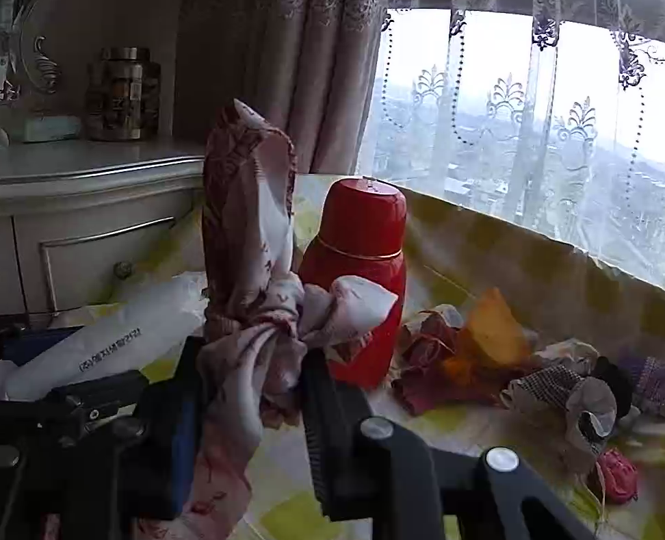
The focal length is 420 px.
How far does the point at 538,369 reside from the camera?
485mm

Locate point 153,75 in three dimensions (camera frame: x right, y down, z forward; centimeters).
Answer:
(-30.9, -34.7, 64.2)

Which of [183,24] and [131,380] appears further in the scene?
[183,24]

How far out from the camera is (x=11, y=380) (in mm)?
150

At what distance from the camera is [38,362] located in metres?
0.16

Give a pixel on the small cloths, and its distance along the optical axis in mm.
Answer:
[488, 345], 489 mm

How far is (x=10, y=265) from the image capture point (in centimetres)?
43.3

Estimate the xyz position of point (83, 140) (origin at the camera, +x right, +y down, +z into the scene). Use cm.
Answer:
(-42.8, -22.5, 61.5)

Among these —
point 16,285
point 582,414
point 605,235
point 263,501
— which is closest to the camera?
point 263,501

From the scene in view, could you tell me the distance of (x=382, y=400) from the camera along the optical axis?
46.8cm

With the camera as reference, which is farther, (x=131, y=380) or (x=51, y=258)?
(x=51, y=258)

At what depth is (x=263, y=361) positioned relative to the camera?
0.10 m

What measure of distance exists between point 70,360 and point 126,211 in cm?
40.9

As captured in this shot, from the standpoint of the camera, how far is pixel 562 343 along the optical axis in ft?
1.68

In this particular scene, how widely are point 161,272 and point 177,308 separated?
362 millimetres

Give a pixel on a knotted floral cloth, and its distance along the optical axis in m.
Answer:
[249,291], 0.108 m

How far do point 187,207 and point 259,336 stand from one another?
0.55 m

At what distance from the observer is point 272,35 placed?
556 mm

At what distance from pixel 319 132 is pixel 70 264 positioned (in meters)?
0.44
